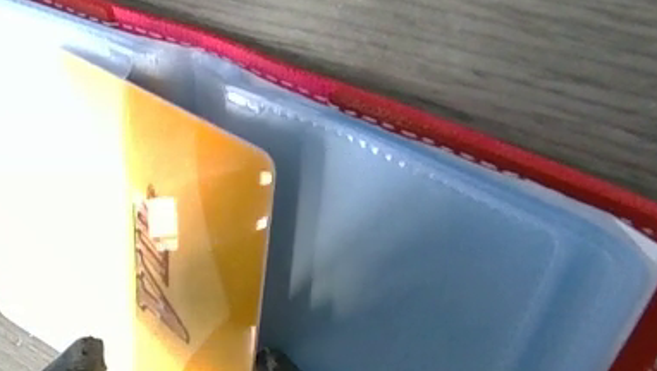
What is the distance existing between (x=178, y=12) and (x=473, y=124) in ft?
0.175

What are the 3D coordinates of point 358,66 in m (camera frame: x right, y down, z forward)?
(0.004, -0.017, 0.115)

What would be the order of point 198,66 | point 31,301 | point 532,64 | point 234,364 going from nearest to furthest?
point 532,64, point 198,66, point 234,364, point 31,301

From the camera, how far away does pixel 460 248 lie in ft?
0.364

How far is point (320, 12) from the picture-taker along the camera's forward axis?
11.5 centimetres

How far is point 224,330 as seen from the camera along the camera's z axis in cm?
14.1

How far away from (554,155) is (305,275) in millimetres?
45

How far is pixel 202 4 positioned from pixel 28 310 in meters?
0.098

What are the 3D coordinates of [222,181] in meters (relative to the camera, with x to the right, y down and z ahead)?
(-0.018, -0.001, 0.126)

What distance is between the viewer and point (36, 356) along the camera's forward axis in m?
0.218

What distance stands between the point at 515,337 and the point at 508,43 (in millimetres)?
41

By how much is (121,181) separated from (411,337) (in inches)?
2.39

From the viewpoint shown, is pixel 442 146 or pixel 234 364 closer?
pixel 442 146

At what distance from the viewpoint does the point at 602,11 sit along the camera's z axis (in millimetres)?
96

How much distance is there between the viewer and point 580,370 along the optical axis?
4.25 inches

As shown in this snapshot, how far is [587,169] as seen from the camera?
105 millimetres

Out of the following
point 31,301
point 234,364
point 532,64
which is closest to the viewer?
point 532,64

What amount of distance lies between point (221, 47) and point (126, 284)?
0.185ft

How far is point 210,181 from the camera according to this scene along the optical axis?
4.99 inches

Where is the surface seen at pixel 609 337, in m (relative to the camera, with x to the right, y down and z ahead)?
(0.036, 0.020, 0.104)

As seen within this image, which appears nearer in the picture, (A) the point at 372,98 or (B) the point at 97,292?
(A) the point at 372,98

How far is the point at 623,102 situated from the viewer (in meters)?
0.099
